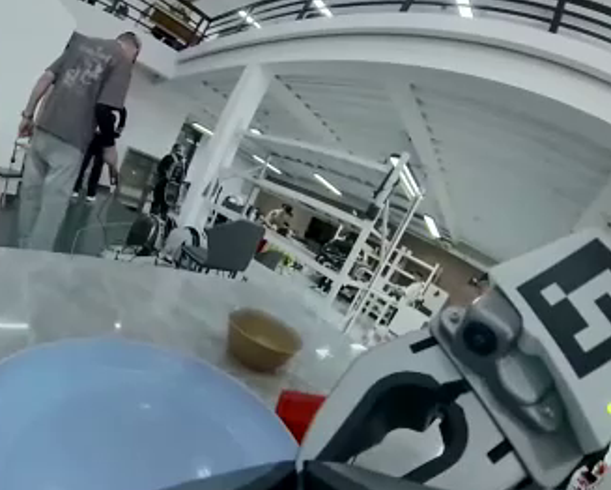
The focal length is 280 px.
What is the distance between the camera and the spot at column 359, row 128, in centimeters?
371.6 cm.

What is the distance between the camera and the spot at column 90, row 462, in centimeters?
11.9 cm.

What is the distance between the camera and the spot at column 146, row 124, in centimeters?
433.3 cm.

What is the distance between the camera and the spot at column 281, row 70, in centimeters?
282.5 cm.

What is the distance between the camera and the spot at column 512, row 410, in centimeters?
9.4 cm.

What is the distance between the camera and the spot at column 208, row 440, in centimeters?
18.3 cm.

